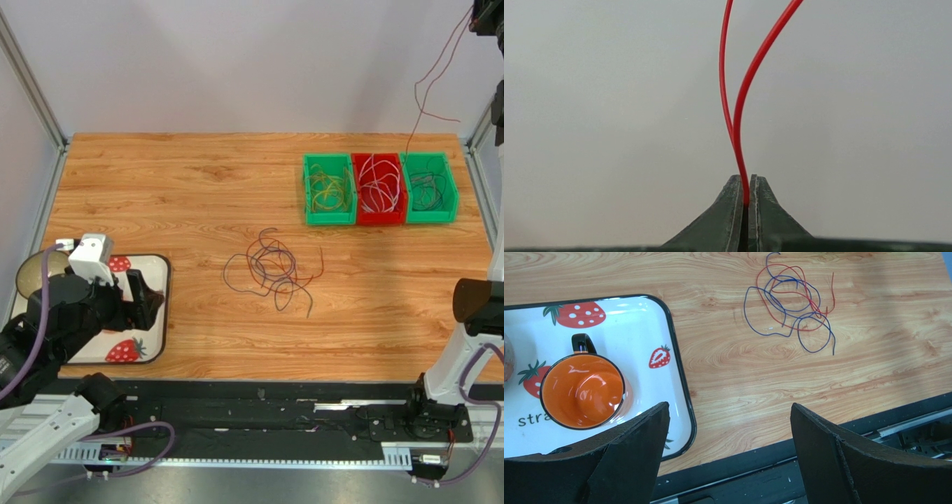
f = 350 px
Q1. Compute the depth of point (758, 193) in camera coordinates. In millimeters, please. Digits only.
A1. 117

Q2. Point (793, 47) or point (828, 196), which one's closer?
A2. point (793, 47)

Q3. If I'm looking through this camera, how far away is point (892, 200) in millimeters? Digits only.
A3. 452

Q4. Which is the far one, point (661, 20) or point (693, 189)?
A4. point (693, 189)

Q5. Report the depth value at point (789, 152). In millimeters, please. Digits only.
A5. 447

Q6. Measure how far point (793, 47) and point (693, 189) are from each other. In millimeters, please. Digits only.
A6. 253

